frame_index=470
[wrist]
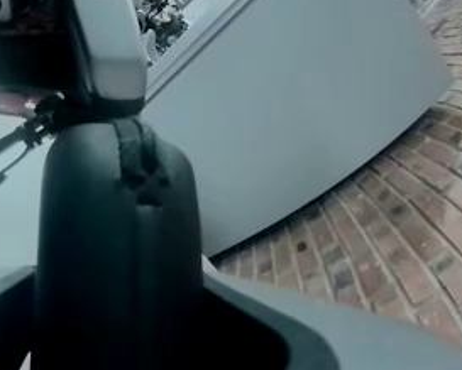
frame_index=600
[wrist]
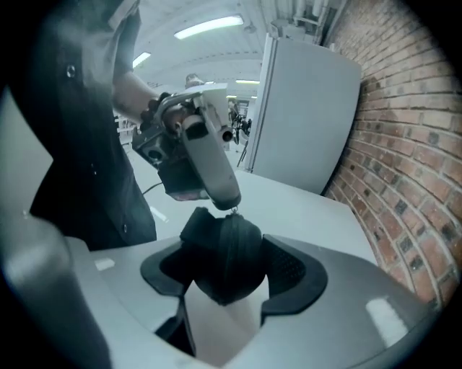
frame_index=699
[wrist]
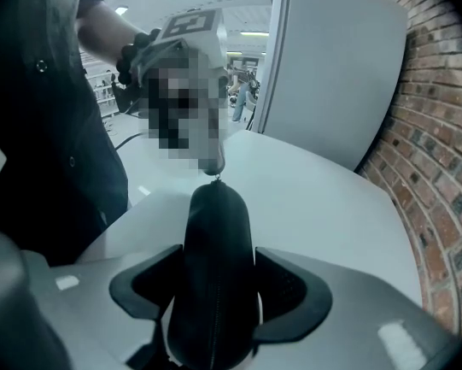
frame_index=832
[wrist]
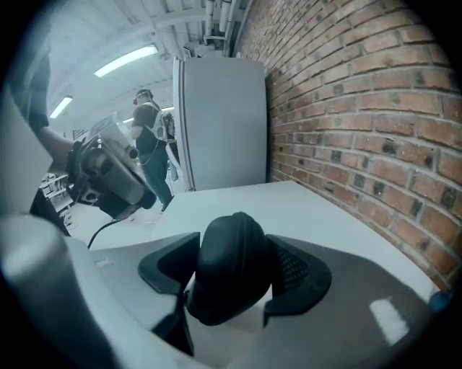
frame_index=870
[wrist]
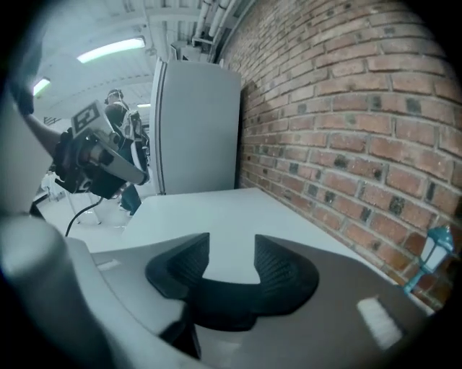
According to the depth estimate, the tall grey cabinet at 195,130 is six hundred two millimetres from the camera.
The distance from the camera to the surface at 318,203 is three hundred fifteen millimetres.
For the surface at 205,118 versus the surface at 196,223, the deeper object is the surface at 205,118.
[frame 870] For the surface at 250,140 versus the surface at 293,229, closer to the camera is the surface at 293,229.
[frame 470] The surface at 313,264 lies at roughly six hundred sixty-three millimetres from the camera.
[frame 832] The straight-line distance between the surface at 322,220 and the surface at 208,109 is seven hundred nineteen millimetres.
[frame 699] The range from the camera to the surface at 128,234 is one hundred thirty-three millimetres.
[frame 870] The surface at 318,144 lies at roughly three hundred one millimetres from the camera.
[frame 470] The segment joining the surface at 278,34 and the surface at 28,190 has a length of six hundred eighteen millimetres.
